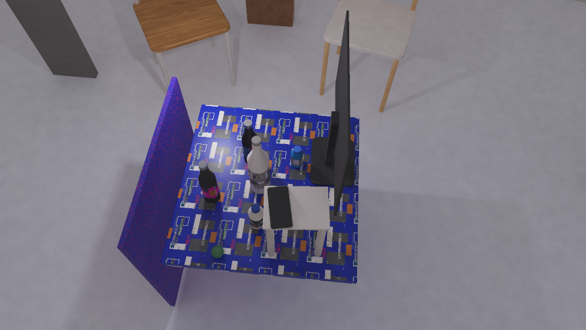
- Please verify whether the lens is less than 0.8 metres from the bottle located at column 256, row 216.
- No
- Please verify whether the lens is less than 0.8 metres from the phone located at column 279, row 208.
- No
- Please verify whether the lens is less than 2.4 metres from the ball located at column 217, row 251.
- Yes
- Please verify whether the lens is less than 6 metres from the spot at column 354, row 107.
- Yes
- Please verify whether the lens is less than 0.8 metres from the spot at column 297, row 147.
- No
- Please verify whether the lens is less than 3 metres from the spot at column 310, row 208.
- Yes
